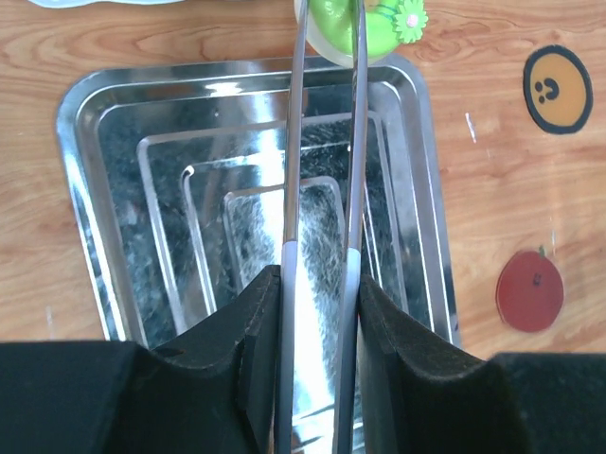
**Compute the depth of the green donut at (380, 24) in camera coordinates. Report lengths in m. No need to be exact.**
0.21

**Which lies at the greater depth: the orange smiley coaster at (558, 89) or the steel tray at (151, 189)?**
orange smiley coaster

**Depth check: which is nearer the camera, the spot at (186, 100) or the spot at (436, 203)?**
spot at (186, 100)

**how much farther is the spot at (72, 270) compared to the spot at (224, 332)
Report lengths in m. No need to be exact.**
0.17

